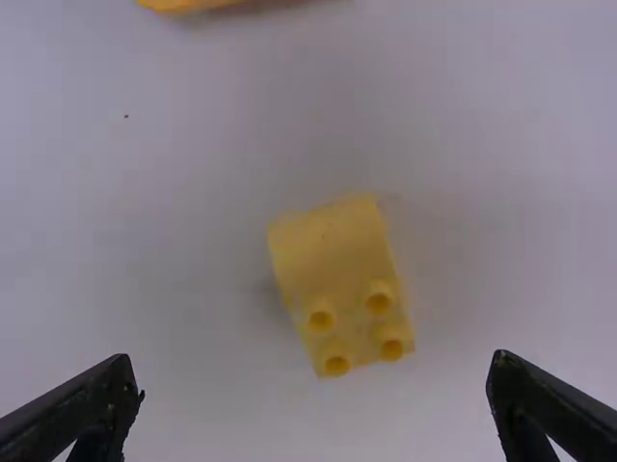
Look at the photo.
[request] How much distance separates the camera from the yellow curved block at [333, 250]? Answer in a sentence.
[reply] From the lens, the yellow curved block at [333, 250] is about 0.100 m away.
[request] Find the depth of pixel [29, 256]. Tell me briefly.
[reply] The camera sees pixel [29, 256] at a depth of 0.115 m.
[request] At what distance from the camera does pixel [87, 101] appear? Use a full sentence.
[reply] The distance between the camera and pixel [87, 101] comes out to 0.099 m.
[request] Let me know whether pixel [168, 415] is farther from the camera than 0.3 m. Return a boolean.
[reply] false
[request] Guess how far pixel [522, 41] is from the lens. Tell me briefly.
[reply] Pixel [522, 41] sits 0.098 m from the camera.
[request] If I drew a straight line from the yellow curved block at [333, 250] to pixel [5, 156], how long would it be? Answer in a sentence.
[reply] The direct distance between the yellow curved block at [333, 250] and pixel [5, 156] works out to 0.094 m.
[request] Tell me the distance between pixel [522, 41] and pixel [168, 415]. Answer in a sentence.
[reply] Pixel [168, 415] lies at a distance from pixel [522, 41] of about 0.168 m.
